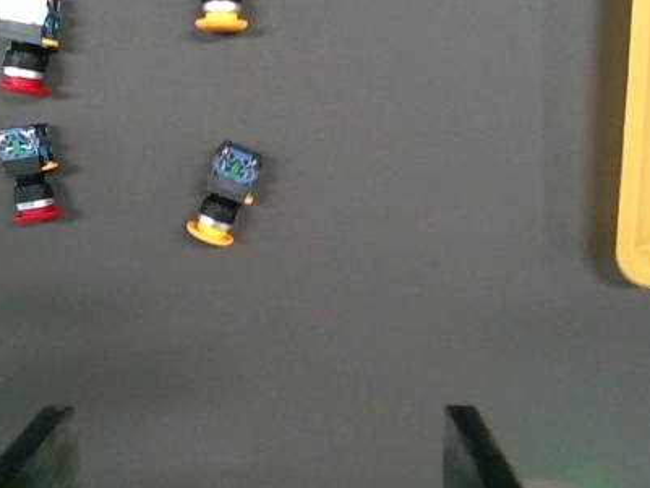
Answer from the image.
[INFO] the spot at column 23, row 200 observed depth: 18.9 inches
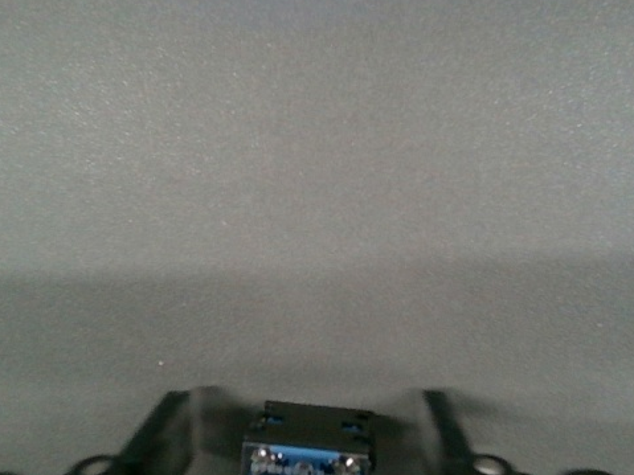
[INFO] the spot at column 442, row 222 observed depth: 5.9 inches
